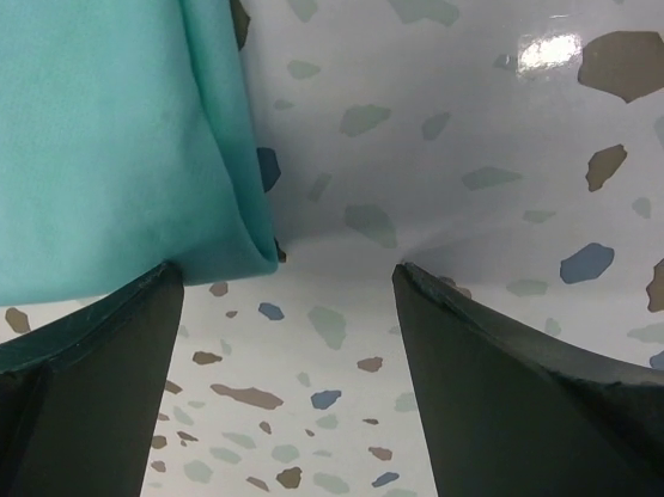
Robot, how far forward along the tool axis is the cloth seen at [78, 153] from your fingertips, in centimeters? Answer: 1.8
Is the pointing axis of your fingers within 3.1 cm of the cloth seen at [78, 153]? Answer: no
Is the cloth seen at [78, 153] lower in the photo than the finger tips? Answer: no
